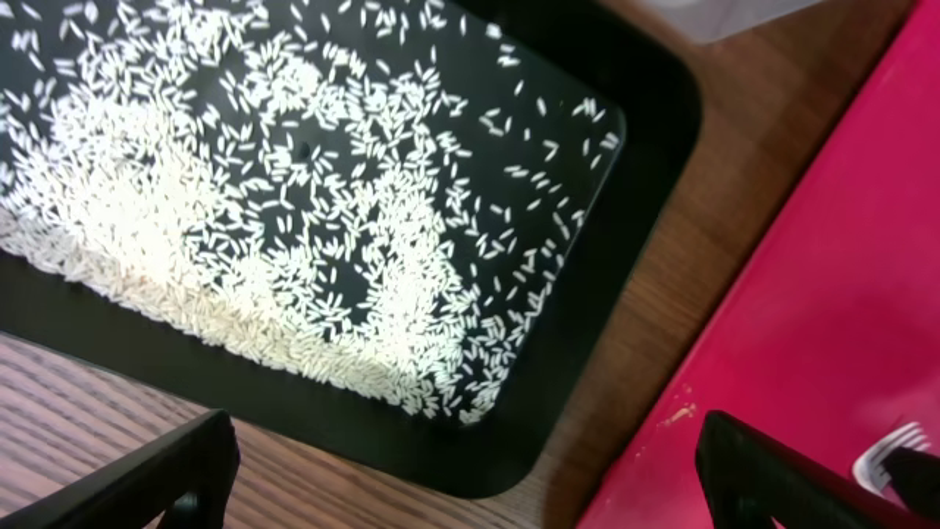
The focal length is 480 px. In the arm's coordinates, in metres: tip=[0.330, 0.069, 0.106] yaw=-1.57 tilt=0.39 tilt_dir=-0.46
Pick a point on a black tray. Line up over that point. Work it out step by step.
Black tray: pixel (467, 462)
Going straight down, the gripper lands at: (421, 315)
Gap right in the picture ≈ 0.018 m
Gap up in the picture ≈ -0.060 m
Picture right, in the arm's axes = (cos(yaw), sin(yaw)) = (cos(-1.57), sin(-1.57)) = (0.001, -1.000)
Picture up, in the arm's axes = (-sin(yaw), cos(yaw)) = (1.000, 0.001)
Move = gap right × picture right + gap up × picture up = 0.018 × (0.001, -1.000) + (-0.060) × (1.000, 0.001) = (-0.060, -0.018) m
Goal = tip + move = (0.330, 0.069) + (-0.060, -0.018) = (0.270, 0.051) m
Distance to move = √((-0.060)² + (-0.018)²) = 0.063 m
Already lined up (within 0.02 m)? 0.063 ≥ 0.02, so no
